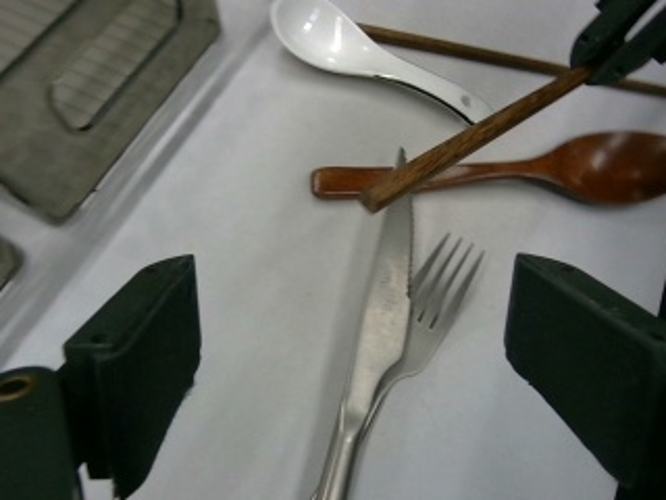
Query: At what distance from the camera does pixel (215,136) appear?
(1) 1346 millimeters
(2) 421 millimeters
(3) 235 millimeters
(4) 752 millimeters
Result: 3
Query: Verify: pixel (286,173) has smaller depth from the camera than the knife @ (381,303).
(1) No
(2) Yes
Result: 1
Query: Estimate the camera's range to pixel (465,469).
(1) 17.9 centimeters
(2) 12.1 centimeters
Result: 1
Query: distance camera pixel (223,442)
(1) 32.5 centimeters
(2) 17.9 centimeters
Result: 2
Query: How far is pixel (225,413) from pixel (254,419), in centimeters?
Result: 1.2 centimeters
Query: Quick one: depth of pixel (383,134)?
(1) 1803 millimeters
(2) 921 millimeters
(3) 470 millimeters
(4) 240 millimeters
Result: 4
